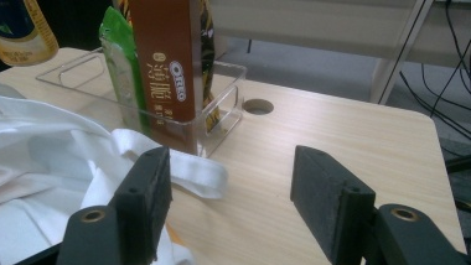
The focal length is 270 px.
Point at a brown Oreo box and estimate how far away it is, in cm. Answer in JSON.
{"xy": [165, 20], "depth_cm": 22.9}
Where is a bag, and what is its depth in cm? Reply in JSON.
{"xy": [39, 164], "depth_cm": 30.5}
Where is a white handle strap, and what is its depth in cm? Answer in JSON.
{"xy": [200, 175], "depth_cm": 22.2}
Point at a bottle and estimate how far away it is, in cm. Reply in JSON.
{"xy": [22, 37], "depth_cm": 26.4}
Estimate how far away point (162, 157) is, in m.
0.09
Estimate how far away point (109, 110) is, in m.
0.33
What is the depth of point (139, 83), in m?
0.28
